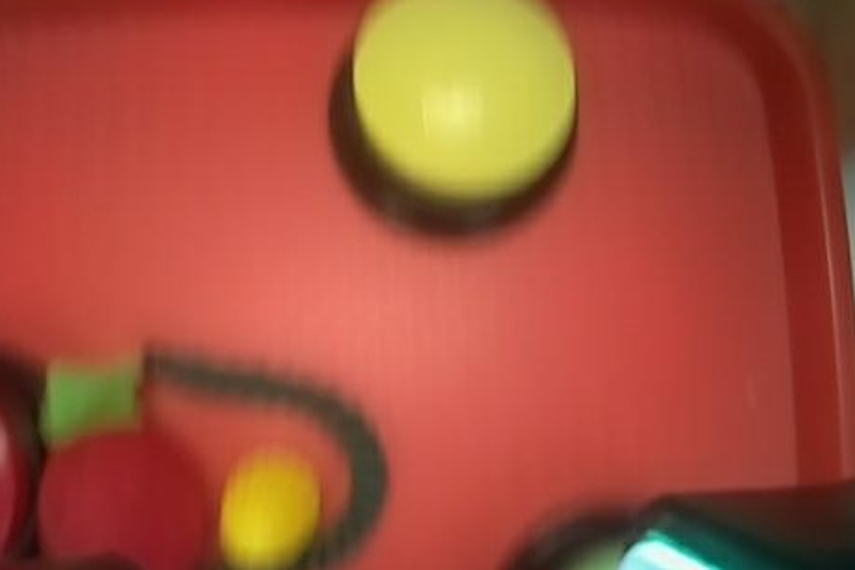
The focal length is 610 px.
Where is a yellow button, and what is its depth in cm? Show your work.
Pixel: (461, 50)
Edge pixels: (354, 82), (574, 82)
Size in the image = 574 - 354 = 220 px
Physical size: about 6.9 cm
Depth = focal length * physical size / size in the image = 610 * 6.9 / 220 = 19.1 cm
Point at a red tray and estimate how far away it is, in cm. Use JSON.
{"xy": [87, 165], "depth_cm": 21.4}
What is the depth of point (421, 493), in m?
0.21
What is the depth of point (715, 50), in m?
0.23
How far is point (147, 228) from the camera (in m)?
0.21
